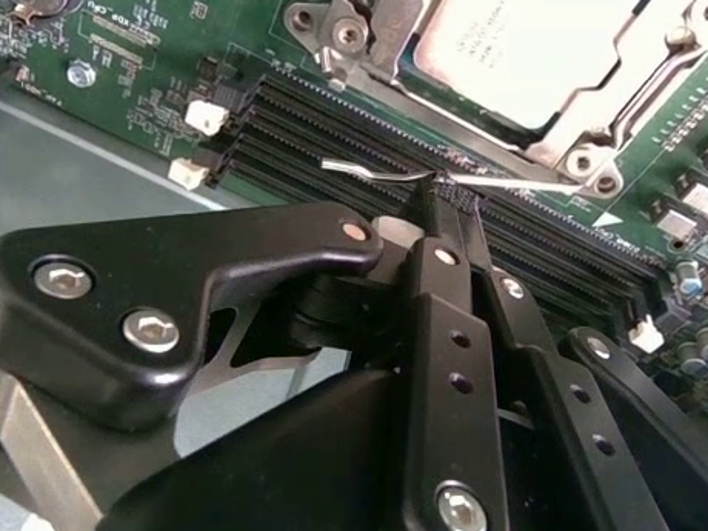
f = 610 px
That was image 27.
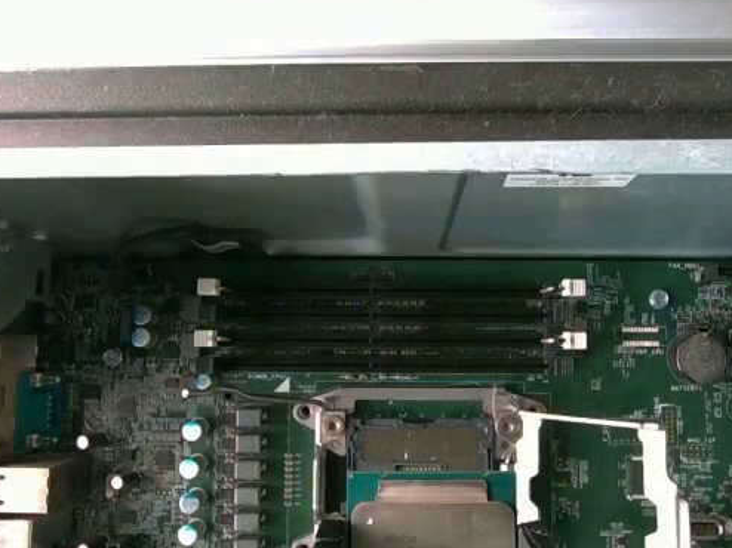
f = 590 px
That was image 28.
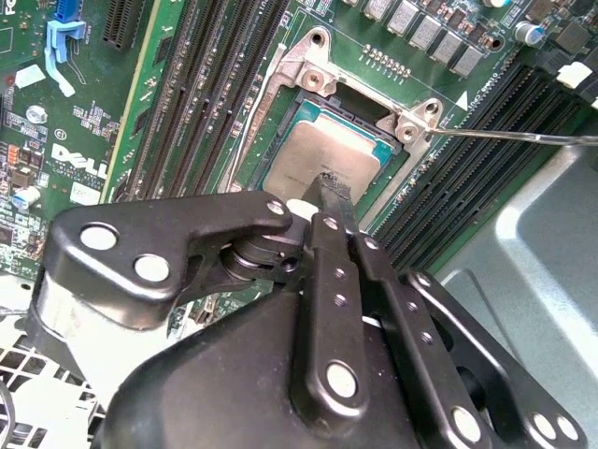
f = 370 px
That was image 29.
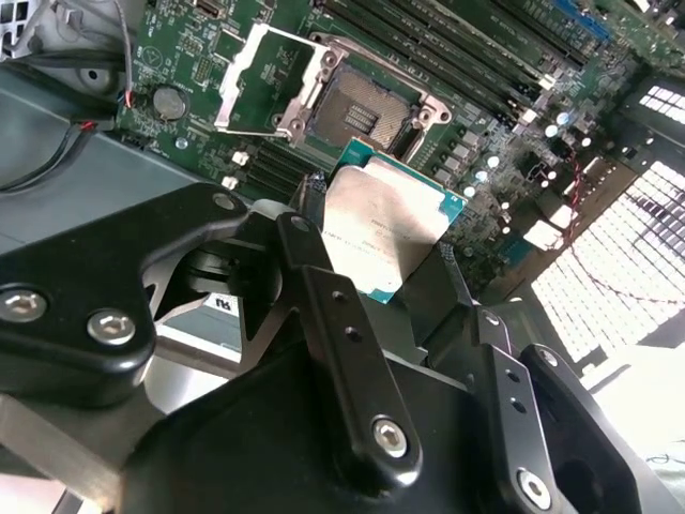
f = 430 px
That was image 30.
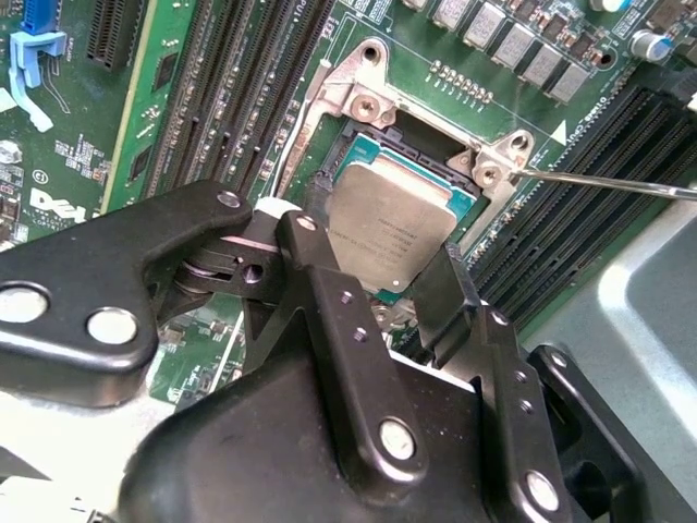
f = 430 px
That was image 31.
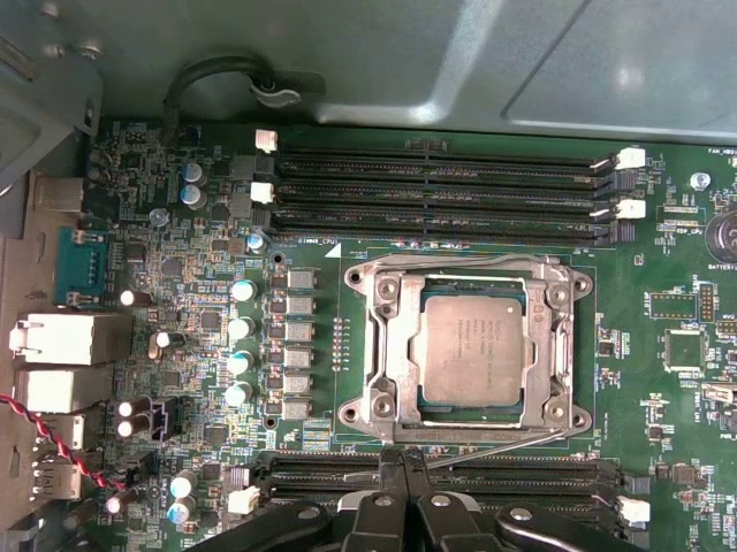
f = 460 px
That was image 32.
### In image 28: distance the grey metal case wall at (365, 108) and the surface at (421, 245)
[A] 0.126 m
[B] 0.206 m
[A] 0.126 m

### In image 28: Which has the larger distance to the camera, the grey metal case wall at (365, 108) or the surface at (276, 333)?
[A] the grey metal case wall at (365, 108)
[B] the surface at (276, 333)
[B] the surface at (276, 333)

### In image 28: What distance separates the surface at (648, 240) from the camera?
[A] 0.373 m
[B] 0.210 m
[B] 0.210 m

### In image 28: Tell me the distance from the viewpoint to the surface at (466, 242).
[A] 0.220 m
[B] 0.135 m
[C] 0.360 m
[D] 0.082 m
[A] 0.220 m

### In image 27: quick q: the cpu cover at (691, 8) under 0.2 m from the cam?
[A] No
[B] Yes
[B] Yes

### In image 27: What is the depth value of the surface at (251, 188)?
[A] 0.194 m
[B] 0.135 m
[A] 0.194 m

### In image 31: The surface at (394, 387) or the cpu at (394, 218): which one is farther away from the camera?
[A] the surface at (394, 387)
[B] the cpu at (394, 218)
[B] the cpu at (394, 218)

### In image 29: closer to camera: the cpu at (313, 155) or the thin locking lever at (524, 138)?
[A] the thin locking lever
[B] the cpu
[A] the thin locking lever

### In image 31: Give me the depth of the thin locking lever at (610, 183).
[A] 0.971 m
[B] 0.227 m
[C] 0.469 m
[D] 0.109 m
[D] 0.109 m

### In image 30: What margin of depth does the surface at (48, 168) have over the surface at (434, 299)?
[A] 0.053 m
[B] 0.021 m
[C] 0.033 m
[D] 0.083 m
[D] 0.083 m

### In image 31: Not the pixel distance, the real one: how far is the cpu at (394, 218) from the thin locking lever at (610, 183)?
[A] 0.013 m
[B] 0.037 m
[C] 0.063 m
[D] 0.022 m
[C] 0.063 m

